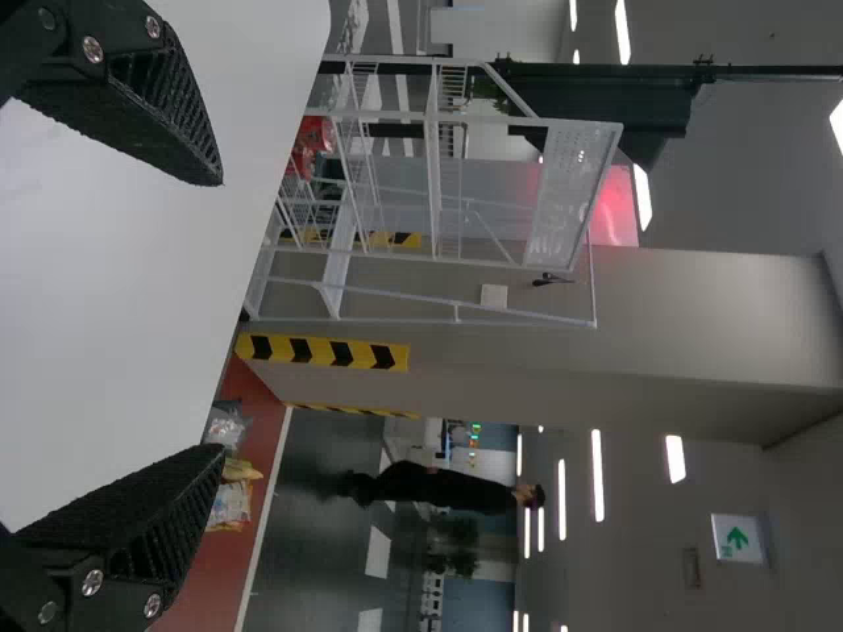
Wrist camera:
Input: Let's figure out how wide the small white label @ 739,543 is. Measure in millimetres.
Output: Maybe 237 millimetres.
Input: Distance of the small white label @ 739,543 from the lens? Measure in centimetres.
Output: Maybe 268.6 centimetres.
